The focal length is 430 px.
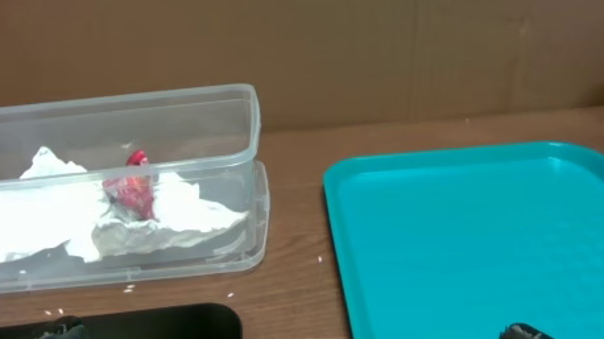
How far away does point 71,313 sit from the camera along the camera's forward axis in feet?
1.069

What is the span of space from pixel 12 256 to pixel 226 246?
0.186 meters

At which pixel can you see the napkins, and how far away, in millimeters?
(19, 219), 335 millimeters

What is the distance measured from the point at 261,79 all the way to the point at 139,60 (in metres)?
0.164

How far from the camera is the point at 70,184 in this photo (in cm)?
31.0

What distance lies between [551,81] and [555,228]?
319mm

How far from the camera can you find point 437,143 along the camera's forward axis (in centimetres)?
55.2

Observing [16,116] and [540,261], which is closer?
[540,261]

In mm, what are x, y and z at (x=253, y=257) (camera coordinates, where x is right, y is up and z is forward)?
(-41, -75, 358)

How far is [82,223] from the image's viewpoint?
0.340 m

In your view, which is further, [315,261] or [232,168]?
[315,261]

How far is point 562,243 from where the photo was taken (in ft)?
1.186

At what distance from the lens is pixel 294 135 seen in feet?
1.981

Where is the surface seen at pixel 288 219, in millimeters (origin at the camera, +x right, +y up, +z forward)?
(-14, -50, 421)

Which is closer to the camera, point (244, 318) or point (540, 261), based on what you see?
point (244, 318)

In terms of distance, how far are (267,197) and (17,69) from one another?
1.316ft

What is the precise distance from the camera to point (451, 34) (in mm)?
569

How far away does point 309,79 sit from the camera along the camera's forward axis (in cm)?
58.9
